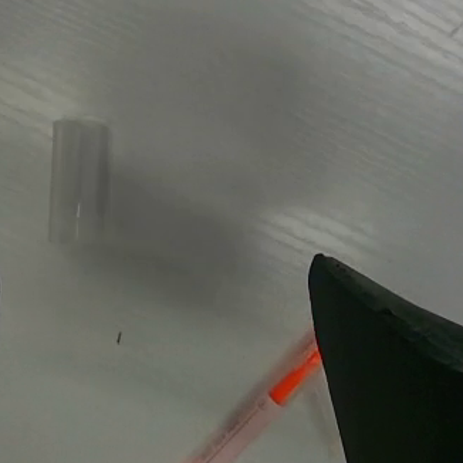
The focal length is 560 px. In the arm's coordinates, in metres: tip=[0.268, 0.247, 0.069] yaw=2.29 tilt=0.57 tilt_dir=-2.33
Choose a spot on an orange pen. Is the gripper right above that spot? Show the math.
Orange pen: at (262, 406)
Where the gripper would land: (165, 213)
Gap right in the image ≈ 0.036 m
Gap up in the image ≈ -0.082 m
Image right, in the arm's axes = (cos(yaw), sin(yaw)) = (cos(2.29), sin(2.29)) = (-0.659, 0.752)
Image up, in the arm's axes = (-sin(yaw), cos(yaw)) = (-0.752, -0.659)
Move = gap right * image right + gap up * image up = 0.036 * (-0.659, 0.752) + (-0.082) * (-0.752, -0.659) = (0.038, 0.081) m
New position = tip + move = (0.268, 0.247) + (0.038, 0.081) = (0.306, 0.328) m
Distance to move = sqrt(0.038^2 + 0.081^2) = 0.089 m
Lined up (within 0.02 m)? 0.089 >= 0.02, so no
